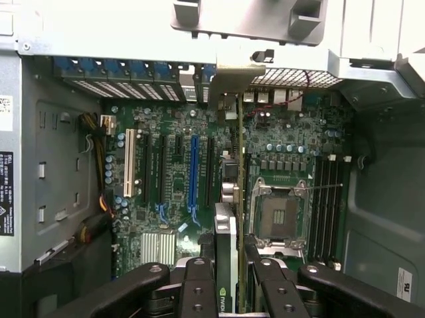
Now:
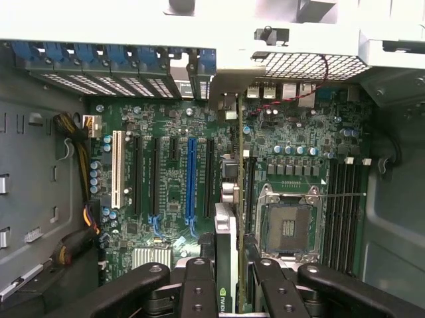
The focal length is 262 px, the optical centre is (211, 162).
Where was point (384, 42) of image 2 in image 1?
[350, 59]
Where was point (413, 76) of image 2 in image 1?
[377, 87]
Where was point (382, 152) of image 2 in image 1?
[361, 151]
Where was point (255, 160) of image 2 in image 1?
[250, 156]
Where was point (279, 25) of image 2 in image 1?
[267, 46]
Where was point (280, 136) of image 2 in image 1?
[272, 136]
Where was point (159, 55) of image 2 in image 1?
[170, 67]
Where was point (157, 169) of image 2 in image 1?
[163, 163]
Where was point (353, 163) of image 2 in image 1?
[335, 160]
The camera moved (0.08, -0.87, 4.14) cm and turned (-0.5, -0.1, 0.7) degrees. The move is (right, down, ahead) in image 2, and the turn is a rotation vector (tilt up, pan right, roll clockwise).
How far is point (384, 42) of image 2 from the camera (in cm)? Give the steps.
Same point in image 1: (350, 59)
Lens distortion: small
With the camera's turn undone = (350, 59) rotated by (0.5, 0.1, -0.7) degrees = (350, 55)
Shift in x = 350 - 384 = -34 px
Pixels from centre = 350 - 211 = 139 px
Depth = (focal length * move right - pixels from centre * move ahead) / shift = (262 * 0.08 - 139 * 4.14) / (-34) = (20.96 - 575.46) / (-34) = -554.5 / (-34) = 16.3 cm
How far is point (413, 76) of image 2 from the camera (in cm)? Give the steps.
Same point in image 1: (377, 87)
Lens distortion: small
With the camera's turn undone = (377, 87) rotated by (0.5, 0.1, -0.7) degrees = (377, 82)
Shift in x = 377 - 413 = -36 px
Pixels from centre = 377 - 211 = 166 px
Depth = (focal length * move right - pixels from centre * move ahead) / shift = (262 * 0.08 - 166 * 4.14) / (-36) = (20.96 - 687.24) / (-36) = -666.28 / (-36) = 18.5 cm
